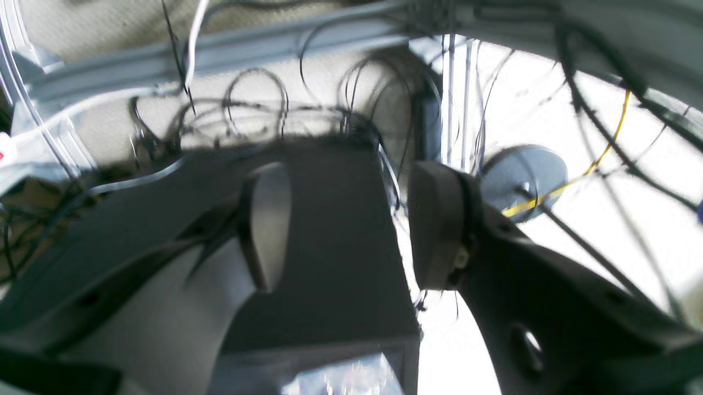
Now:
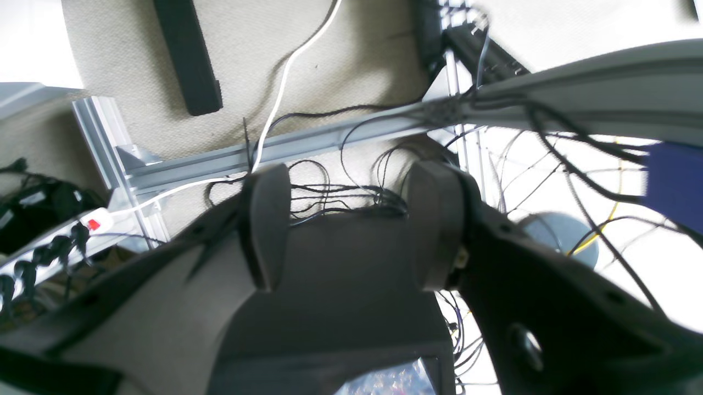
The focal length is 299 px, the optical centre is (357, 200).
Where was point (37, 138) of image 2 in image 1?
out of view
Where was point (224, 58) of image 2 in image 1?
out of view
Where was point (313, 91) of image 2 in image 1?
out of view
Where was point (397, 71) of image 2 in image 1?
out of view
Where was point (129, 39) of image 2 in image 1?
out of view
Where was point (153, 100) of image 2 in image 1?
out of view
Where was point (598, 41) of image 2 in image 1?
out of view
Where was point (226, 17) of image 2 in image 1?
out of view
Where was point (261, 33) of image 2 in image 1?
out of view
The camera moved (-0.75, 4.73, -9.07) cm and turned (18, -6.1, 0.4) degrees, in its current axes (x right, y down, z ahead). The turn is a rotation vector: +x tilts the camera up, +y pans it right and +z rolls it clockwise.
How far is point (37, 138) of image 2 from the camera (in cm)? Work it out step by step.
In image 1: out of view, so can't triangulate
Depth ≈ 40.7 cm
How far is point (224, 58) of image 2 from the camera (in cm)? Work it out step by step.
In image 1: out of view, so can't triangulate
Depth ≈ 40.7 cm
